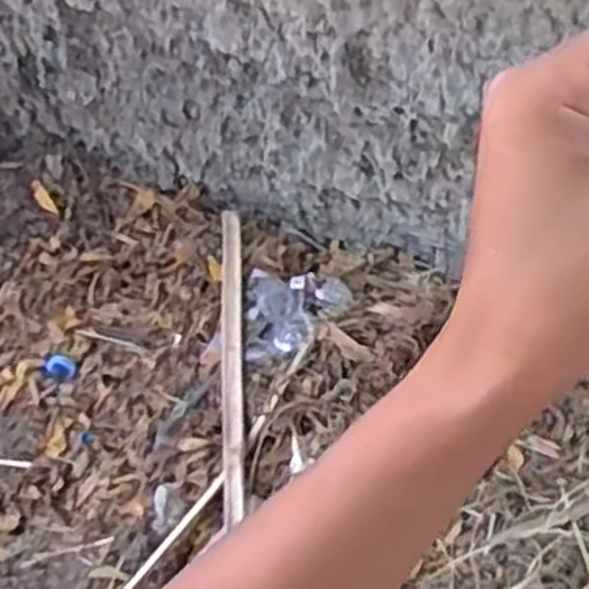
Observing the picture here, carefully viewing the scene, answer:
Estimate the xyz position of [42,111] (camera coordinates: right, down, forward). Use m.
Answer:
(-0.354, -0.263, 1.362)

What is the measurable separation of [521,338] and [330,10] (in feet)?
2.649

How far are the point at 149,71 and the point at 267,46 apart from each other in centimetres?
20.5

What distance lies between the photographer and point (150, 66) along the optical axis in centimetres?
120.4

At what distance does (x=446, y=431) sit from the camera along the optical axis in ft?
0.861

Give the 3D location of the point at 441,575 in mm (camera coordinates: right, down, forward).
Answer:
(155, 295, 947)

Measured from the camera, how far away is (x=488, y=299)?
0.840 feet

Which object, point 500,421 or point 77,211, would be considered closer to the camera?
point 500,421

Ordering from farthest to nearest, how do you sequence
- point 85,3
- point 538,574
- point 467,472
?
point 85,3, point 538,574, point 467,472

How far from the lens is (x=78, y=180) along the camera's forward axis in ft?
4.475

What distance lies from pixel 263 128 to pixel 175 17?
0.553ft

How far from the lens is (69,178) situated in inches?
53.74

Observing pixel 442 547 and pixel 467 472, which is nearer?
pixel 467 472

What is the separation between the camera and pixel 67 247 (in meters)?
1.322

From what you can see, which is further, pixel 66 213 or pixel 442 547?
pixel 66 213

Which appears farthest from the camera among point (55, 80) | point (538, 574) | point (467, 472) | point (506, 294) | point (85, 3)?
point (55, 80)

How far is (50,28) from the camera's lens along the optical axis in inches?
47.91

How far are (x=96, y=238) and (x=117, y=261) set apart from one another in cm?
5.4

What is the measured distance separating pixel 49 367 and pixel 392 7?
0.635m

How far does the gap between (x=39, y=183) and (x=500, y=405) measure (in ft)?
3.901

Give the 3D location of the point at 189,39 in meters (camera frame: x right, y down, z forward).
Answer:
(-0.125, -0.312, 1.134)

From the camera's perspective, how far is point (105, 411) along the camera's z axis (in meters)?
1.162

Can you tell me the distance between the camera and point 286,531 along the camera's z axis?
29.2 cm
